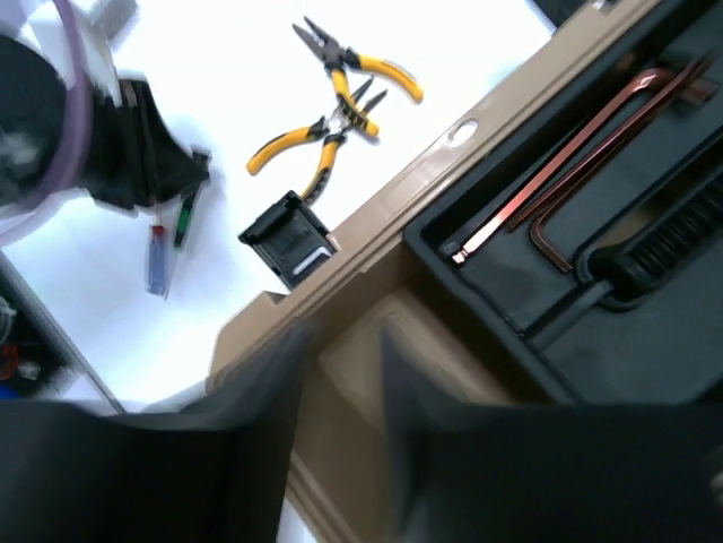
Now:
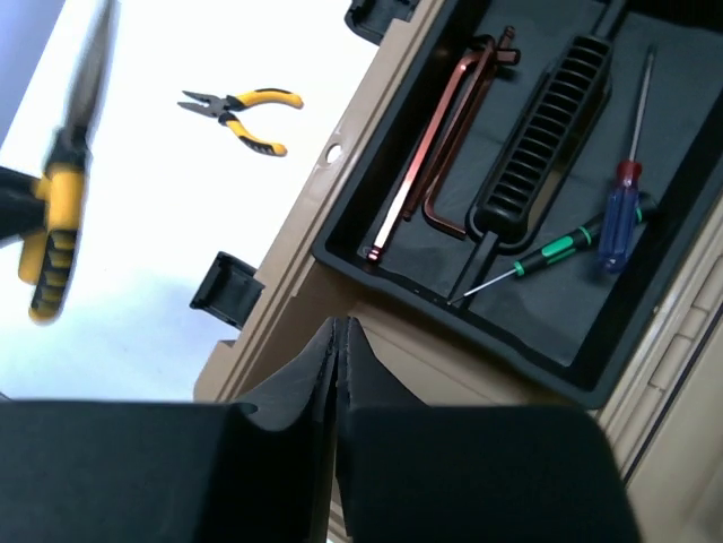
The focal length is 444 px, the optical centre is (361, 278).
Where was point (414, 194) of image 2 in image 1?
[528, 206]
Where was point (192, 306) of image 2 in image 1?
[241, 238]
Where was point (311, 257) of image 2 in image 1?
[397, 237]
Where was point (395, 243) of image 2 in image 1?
[487, 252]
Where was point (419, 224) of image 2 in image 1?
[521, 241]
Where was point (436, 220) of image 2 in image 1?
[545, 243]
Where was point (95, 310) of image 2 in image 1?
hidden
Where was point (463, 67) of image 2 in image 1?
[640, 86]
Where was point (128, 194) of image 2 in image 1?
[192, 85]
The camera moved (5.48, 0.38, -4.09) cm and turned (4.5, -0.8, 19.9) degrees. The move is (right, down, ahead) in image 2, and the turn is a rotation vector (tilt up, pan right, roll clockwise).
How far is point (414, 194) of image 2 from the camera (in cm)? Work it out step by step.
In image 1: (528, 206)
Lens distortion: small
Without the rotation = (528, 206) rotated by (-4.5, 0.8, -19.9) degrees = (504, 188)
Disparity in x = 504 - 414 = 90 px
Pixels from centre = 504 - 361 = 143 px
Depth = (focal length * move right - pixels from centre * move ahead) / disparity = (444 * 5.48 - 143 * (-4.09)) / 90 = (2433.12 - (-584.87)) / 90 = 3017.99 / 90 = 33.5 cm
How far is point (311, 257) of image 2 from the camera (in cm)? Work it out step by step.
In image 1: (397, 237)
Lens distortion: small
Without the rotation = (397, 237) rotated by (-4.5, 0.8, -19.9) degrees = (393, 260)
Disparity in x = 393 - 311 = 82 px
Pixels from centre = 393 - 361 = 32 px
Depth = (focal length * move right - pixels from centre * move ahead) / disparity = (444 * 5.48 - 32 * (-4.09)) / 82 = (2433.12 - (-130.88)) / 82 = 2564 / 82 = 31.3 cm
